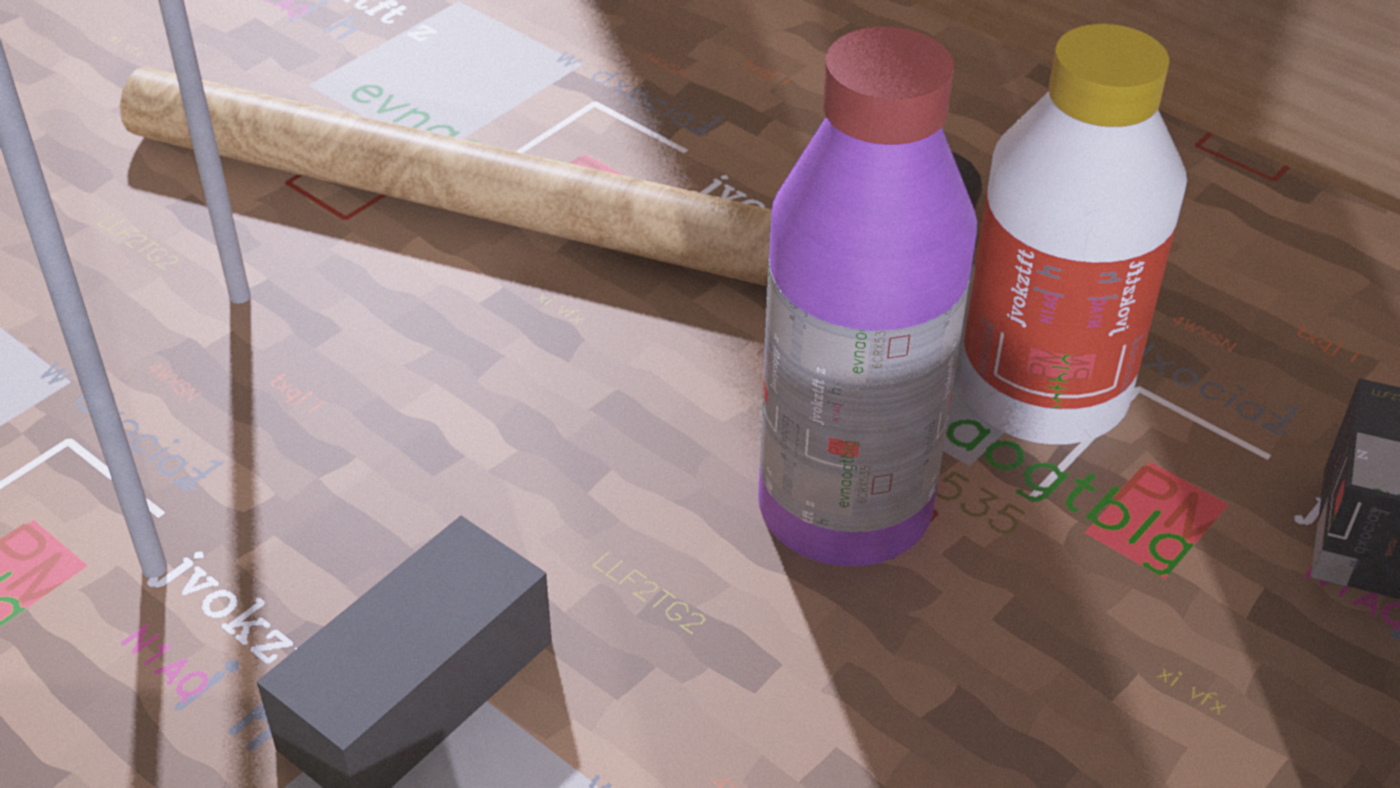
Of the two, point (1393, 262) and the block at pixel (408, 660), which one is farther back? point (1393, 262)
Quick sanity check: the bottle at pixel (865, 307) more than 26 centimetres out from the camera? yes
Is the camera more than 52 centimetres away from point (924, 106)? no
